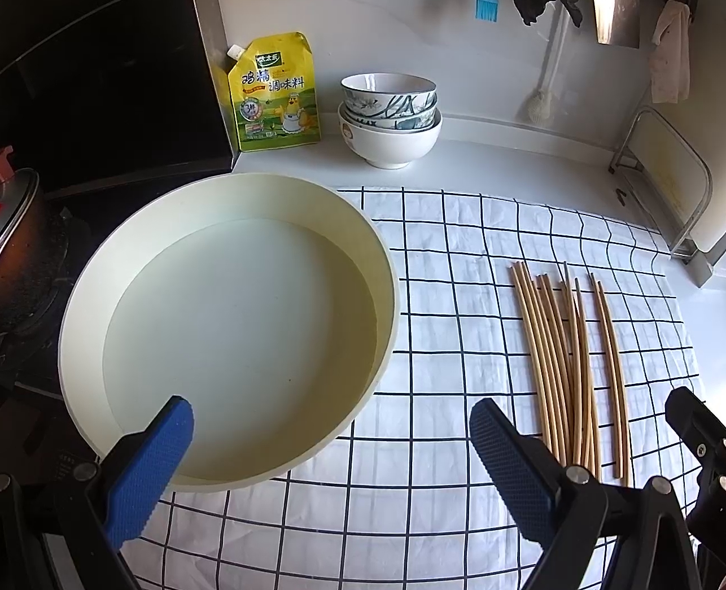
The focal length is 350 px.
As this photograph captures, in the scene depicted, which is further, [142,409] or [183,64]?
[183,64]

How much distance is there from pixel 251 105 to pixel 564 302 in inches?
18.89

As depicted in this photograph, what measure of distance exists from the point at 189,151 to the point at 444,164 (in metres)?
0.37

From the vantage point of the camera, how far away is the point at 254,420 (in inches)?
9.41

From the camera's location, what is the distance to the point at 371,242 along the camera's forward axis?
0.921 feet

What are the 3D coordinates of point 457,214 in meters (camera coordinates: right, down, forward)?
(0.111, -0.093, 0.385)

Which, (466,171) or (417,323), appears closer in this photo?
(417,323)

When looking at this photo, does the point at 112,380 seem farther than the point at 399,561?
Yes

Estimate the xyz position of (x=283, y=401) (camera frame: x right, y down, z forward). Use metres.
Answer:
(-0.060, 0.081, 0.249)

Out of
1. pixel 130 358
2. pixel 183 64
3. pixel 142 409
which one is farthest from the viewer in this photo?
pixel 183 64

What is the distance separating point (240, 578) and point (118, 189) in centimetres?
56.0

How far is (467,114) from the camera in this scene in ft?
1.56

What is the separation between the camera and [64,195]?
0.45m

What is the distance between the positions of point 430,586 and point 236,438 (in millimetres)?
190

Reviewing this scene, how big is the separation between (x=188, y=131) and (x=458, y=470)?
517mm

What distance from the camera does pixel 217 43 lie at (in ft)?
1.11

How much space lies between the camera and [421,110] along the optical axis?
358 millimetres

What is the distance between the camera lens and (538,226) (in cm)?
38.0

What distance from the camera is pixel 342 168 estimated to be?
45.2 cm

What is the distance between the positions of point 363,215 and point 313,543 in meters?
0.26

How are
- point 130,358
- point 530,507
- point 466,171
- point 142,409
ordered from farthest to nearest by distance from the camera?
point 466,171 → point 130,358 → point 142,409 → point 530,507

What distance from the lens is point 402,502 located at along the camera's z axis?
22.8 cm

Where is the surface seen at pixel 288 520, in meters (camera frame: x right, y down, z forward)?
(-0.052, 0.170, 0.216)
